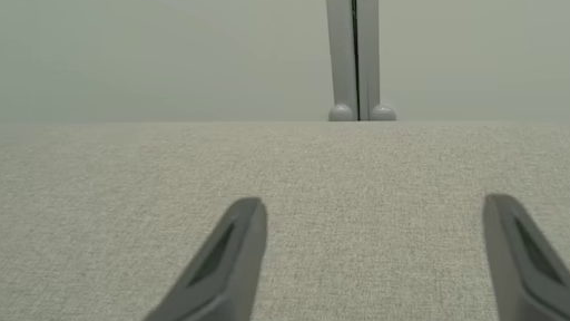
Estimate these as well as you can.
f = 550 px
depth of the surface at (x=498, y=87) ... 31 in
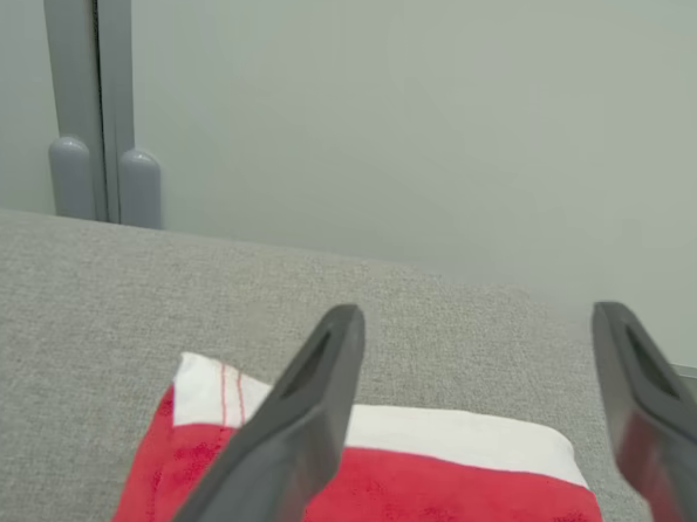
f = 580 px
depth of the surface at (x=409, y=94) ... 24 in
